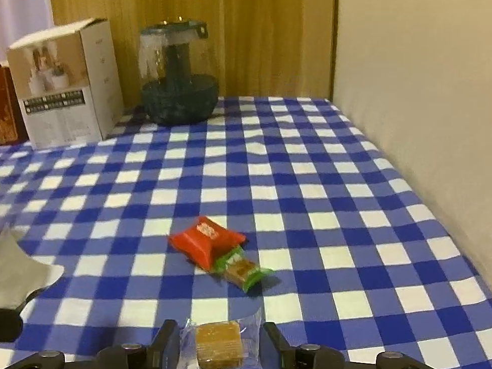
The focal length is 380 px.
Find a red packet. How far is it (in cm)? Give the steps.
Position in the image: (204, 240)
Edges: (194, 224), (221, 256)
Span in pixels = sqrt((221 - 194)^2 + (256 - 224)^2) = 42 px
True span: about 3.5 cm
Depth = focal length * true span / span in pixels = 380 * 3.5 / 42 = 31.7 cm
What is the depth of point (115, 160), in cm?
49.7
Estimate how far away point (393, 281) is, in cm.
29.0
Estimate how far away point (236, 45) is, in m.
0.61
